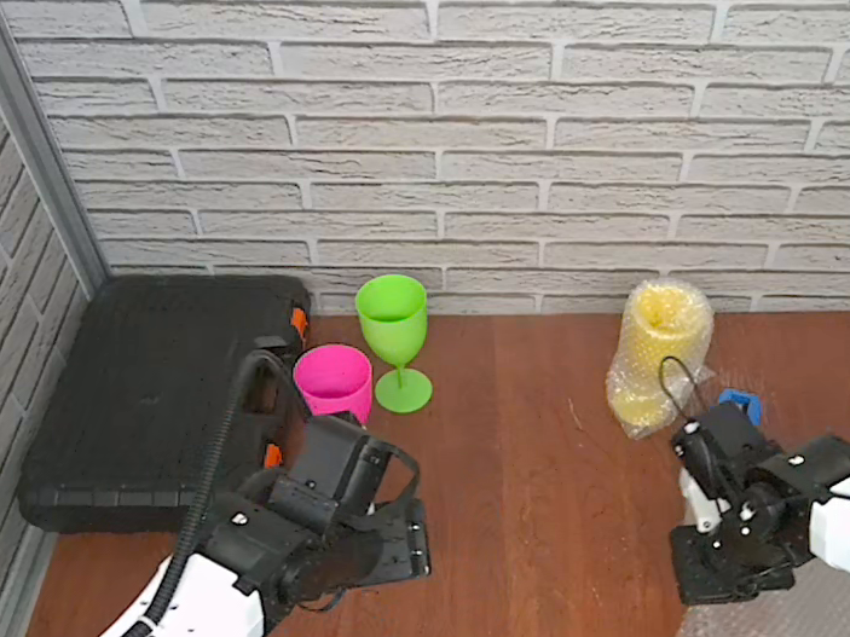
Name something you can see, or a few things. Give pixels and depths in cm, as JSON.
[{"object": "black plastic tool case", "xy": [168, 405], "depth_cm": 103.9}, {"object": "green plastic wine glass", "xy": [394, 310], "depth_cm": 104.3}]
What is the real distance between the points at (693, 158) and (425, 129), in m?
0.330
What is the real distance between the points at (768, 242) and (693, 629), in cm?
58.5
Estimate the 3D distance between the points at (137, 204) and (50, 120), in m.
0.142
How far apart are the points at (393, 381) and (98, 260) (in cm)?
42.7
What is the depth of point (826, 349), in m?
1.216
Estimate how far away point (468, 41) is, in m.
0.959
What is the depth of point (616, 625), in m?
0.943
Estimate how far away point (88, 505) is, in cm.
95.2
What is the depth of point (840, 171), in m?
1.089
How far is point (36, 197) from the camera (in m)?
1.061
